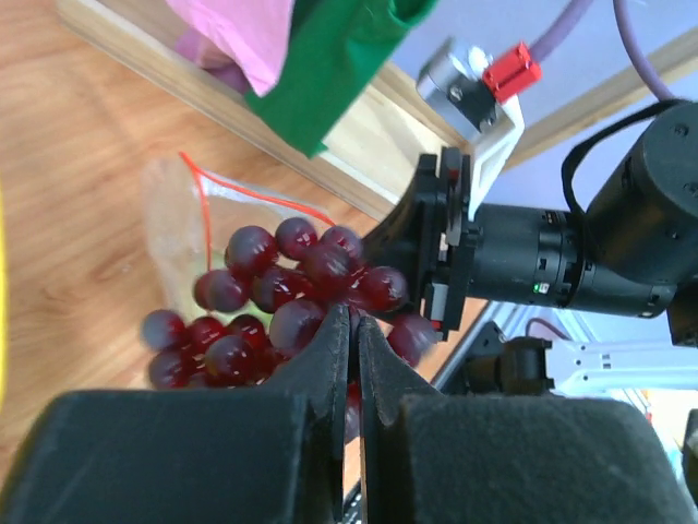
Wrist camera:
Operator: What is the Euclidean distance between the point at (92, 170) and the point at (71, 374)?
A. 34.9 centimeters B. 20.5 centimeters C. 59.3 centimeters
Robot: B. 20.5 centimeters
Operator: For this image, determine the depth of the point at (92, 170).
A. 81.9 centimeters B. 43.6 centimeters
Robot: B. 43.6 centimeters
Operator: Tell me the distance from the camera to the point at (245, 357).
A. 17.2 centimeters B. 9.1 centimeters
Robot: A. 17.2 centimeters
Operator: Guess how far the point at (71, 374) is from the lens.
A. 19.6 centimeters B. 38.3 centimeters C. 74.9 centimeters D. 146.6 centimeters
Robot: B. 38.3 centimeters
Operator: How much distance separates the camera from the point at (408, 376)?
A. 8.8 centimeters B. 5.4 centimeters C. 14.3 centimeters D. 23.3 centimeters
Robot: A. 8.8 centimeters
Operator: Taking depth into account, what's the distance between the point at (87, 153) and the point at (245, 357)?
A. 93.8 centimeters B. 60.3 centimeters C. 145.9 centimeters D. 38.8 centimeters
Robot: D. 38.8 centimeters
